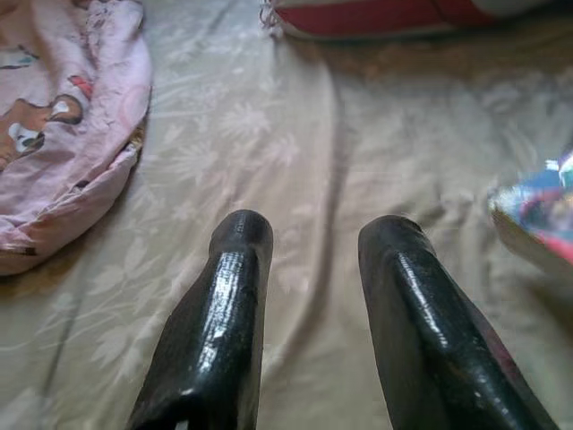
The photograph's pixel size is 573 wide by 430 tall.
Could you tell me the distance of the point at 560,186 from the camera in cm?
31.6

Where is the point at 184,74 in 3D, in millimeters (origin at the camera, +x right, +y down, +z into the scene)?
(-193, -263, 676)

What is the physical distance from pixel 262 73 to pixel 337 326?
488 mm

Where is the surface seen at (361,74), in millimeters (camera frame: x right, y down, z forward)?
(127, -241, 618)

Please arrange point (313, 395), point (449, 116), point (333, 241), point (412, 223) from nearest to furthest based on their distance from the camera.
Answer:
point (412, 223), point (313, 395), point (333, 241), point (449, 116)

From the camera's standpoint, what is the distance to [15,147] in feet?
1.744

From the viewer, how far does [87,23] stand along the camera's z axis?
0.774 meters

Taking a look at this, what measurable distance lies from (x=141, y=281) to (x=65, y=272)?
93mm

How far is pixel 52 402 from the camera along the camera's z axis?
315mm

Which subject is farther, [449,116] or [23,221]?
[449,116]

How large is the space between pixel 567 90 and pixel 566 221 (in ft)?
1.216

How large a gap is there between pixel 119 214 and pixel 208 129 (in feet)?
0.627

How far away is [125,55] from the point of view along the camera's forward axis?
2.172ft

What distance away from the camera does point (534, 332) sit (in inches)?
12.49

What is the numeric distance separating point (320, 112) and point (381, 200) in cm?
19.7

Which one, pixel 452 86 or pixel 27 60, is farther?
pixel 27 60

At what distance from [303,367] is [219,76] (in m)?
0.536

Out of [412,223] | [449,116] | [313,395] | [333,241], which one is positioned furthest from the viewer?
[449,116]

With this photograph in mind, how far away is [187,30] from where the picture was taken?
80.0 centimetres

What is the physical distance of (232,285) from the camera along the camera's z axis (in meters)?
0.065

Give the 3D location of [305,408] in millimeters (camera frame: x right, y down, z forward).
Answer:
(15, 159, 295)

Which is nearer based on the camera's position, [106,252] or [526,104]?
[106,252]

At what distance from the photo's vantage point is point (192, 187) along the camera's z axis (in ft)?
1.568
